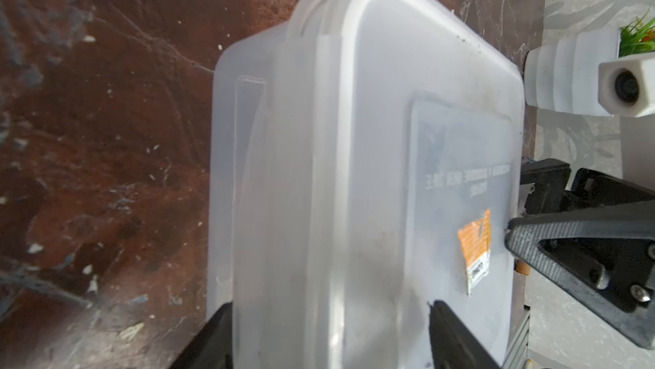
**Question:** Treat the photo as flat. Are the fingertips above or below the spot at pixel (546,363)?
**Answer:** above

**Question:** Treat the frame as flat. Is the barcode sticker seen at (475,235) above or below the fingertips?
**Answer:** above

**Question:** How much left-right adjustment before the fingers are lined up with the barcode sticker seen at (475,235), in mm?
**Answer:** right by 64mm

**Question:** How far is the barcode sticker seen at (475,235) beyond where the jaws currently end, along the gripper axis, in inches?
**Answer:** roughly 1.7in

